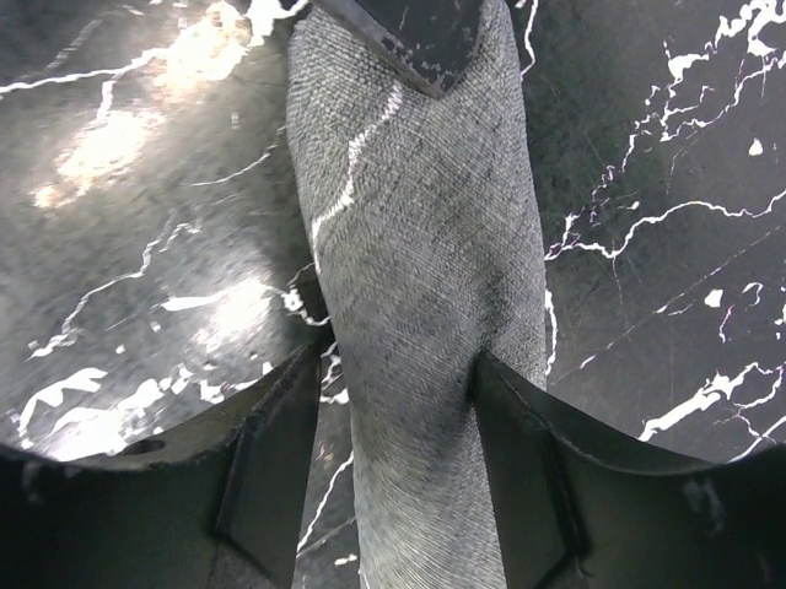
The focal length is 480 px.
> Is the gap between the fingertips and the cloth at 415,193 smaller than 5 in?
yes
